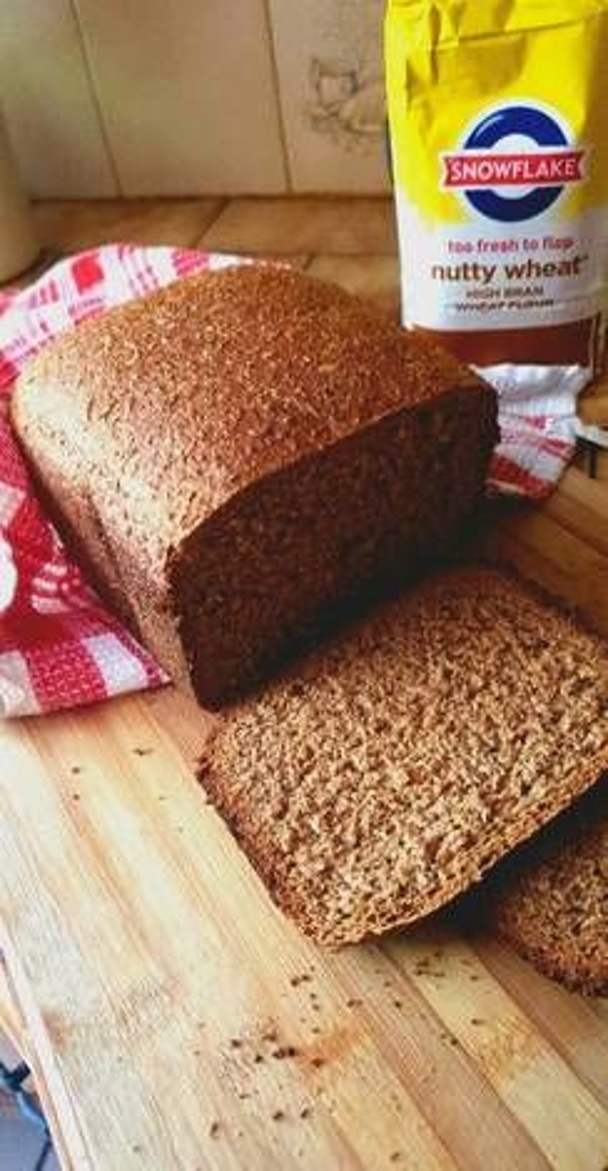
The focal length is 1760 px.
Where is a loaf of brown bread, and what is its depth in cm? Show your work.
Pixel: (247, 462)
Edges: (43, 482), (492, 437)
Apparent size = √((492 − 43)² + (482 − 437)²) = 451 px
Physical size ≈ 18.0 cm
Depth = focal length × physical size ÷ apparent size = 1760 × 18.0 ÷ 451 = 70.2 cm
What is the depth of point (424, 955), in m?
0.625
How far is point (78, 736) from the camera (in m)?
0.716
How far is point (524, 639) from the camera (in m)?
0.704
